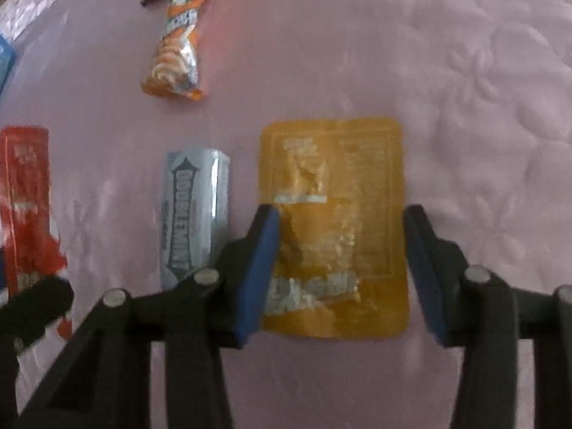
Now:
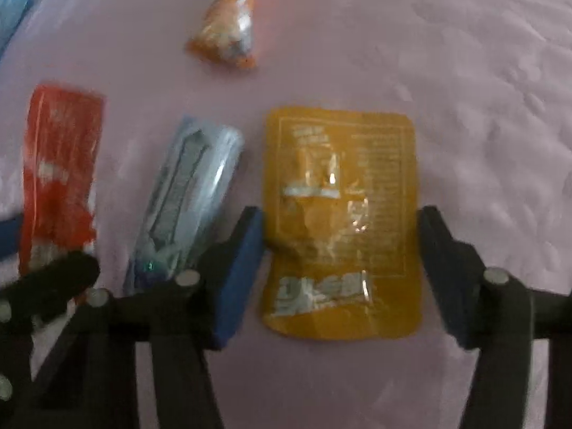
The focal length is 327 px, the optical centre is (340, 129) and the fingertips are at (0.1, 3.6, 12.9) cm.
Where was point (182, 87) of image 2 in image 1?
[143, 126]
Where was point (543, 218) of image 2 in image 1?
[501, 208]
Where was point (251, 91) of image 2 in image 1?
[203, 121]
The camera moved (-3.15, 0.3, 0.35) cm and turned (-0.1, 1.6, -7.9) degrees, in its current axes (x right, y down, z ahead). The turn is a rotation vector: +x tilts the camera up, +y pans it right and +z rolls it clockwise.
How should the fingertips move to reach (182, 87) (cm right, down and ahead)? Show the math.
Same point in image 1: (143, 126)
Lens distortion: too large to triangulate
Estimated depth: about 15.7 cm
Right of the camera: about -8.3 cm
Down from the camera: about -2.2 cm
From the fingertips = (right, down, depth) - fingertips = (-8.3, -2.2, 15.7) - (0.1, 3.6, 12.9) = (-8.4, -5.8, 2.8) cm
Between the fingers? no
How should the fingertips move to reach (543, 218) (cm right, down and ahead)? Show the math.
Same point in image 1: (501, 208)
Lens distortion: too large to triangulate
Estimated depth: about 12.3 cm
Right of the camera: about 9.2 cm
Down from the camera: about 4.0 cm
From the fingertips = (right, down, depth) - fingertips = (9.2, 4.0, 12.3) - (0.1, 3.6, 12.9) = (9.1, 0.4, -0.6) cm
Between the fingers? no
